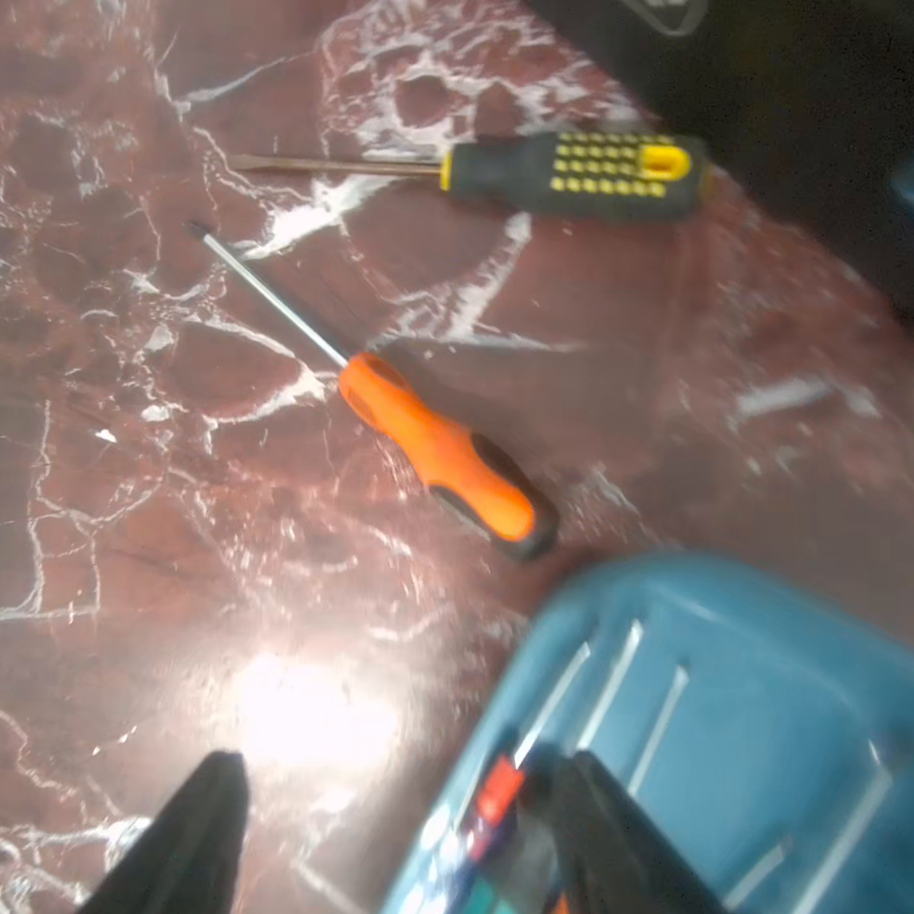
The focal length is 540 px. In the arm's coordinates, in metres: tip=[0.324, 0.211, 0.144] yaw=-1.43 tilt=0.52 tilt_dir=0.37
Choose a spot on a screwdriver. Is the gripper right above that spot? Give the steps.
Screwdriver: pixel (561, 174)
Going straight down, the gripper lands at: (438, 615)
Error right in the picture ≈ 0.044 m
Error up in the picture ≈ 0.155 m
Picture right, in the arm's axes = (cos(yaw), sin(yaw)) = (cos(-1.43), sin(-1.43)) = (0.140, -0.990)
Picture up, in the arm's axes = (-sin(yaw), cos(yaw)) = (0.990, 0.140)
Move = error right × picture right + error up × picture up = 0.044 × (0.140, -0.990) + 0.155 × (0.990, 0.140) = (0.160, -0.022) m
New position = tip + move = (0.324, 0.211) + (0.160, -0.022) = (0.484, 0.189) m
Distance to move = √(0.160² + (-0.022)²) = 0.162 m
Lined up (within 0.02 m)? 0.162 ≥ 0.02, so no
